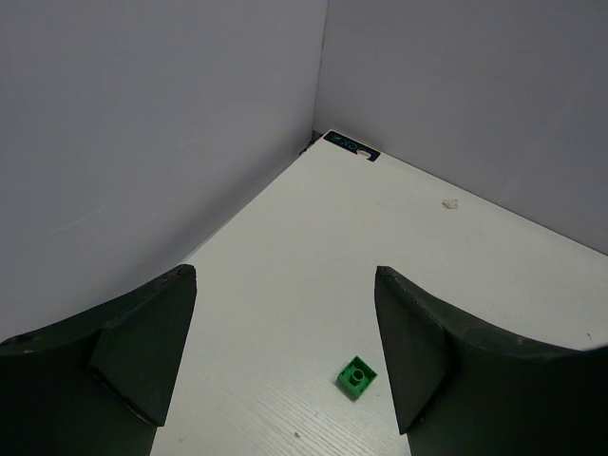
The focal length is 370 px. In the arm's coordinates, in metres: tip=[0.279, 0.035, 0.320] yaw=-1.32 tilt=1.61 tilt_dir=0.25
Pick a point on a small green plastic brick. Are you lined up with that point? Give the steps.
Small green plastic brick: pixel (357, 375)
Going straight down, the gripper lands at: (256, 446)
Offset right in the picture ≈ 0.110 m
Offset up in the picture ≈ 0.073 m
Picture right, in the arm's axes = (cos(yaw), sin(yaw)) = (cos(-1.32), sin(-1.32)) = (0.248, -0.969)
Picture up, in the arm's axes = (-sin(yaw), cos(yaw)) = (0.969, 0.248)
Move = offset right * picture right + offset up * picture up = 0.110 * (0.248, -0.969) + 0.073 * (0.969, 0.248) = (0.098, -0.088) m
Target = tip + move = (0.279, 0.035) + (0.098, -0.088) = (0.377, -0.053) m
Distance to move = sqrt(0.098^2 + (-0.088)^2) = 0.132 m
Lined up (within 0.02 m)? 0.132 >= 0.02, so no
